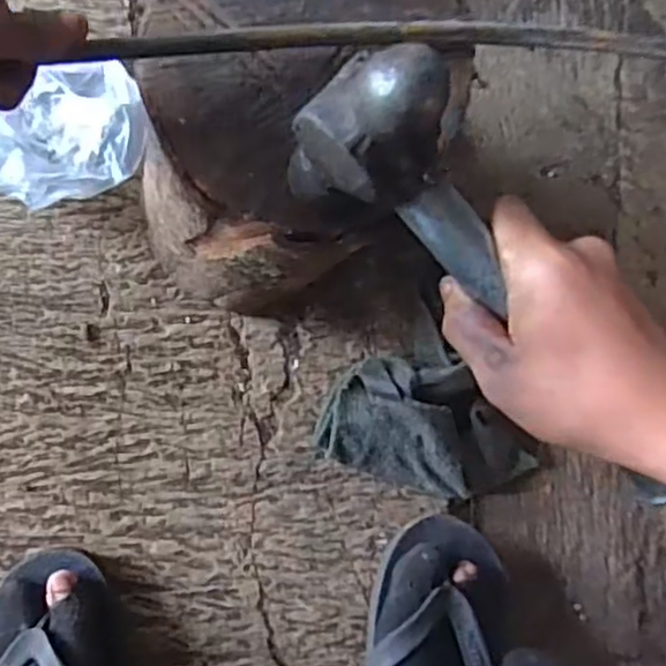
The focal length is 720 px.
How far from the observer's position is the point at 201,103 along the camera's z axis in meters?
0.40

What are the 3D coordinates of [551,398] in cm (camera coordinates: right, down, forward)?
(8.8, 2.7, 31.4)

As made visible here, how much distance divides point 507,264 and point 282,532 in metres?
0.33

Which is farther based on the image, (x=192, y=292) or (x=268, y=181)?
(x=192, y=292)

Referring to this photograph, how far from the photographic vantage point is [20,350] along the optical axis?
0.56 meters

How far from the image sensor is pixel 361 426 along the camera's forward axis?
0.57 m

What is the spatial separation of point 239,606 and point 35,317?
28.3 centimetres

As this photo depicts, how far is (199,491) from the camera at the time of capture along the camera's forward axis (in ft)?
1.86

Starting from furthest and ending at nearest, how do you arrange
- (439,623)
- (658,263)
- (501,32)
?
(658,263) > (439,623) > (501,32)

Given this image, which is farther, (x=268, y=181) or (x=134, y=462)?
(x=134, y=462)

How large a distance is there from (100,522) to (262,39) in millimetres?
375

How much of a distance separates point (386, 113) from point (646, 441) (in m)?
0.16

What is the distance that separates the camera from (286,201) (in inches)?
15.92

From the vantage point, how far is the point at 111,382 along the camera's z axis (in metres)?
0.56

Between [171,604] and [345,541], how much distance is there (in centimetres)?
14.6

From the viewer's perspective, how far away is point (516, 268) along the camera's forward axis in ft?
1.07

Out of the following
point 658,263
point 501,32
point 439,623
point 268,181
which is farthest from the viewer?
point 658,263

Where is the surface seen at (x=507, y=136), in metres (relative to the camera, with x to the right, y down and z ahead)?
(0.150, -0.173, 0.669)

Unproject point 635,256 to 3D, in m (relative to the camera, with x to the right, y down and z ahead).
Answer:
(0.258, -0.066, 0.677)

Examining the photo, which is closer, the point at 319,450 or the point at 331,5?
the point at 331,5

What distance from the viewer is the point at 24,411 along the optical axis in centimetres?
55.0

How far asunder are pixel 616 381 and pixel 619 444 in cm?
2.5

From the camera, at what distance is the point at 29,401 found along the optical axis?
1.811 ft
